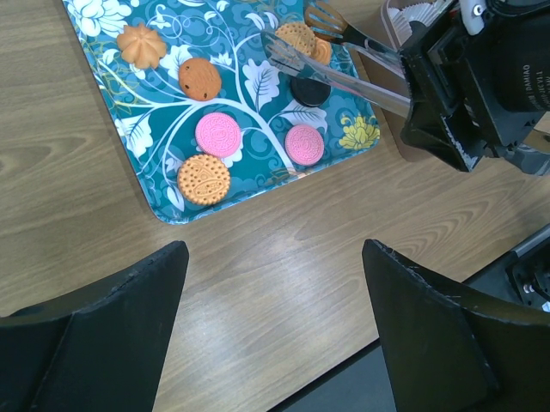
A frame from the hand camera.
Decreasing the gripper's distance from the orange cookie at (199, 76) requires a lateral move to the left.
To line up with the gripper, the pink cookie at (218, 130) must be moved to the right in this image.
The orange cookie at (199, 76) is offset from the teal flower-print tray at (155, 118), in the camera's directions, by 3.7 centimeters to the right, 4.4 centimeters up and 1.4 centimeters forward.
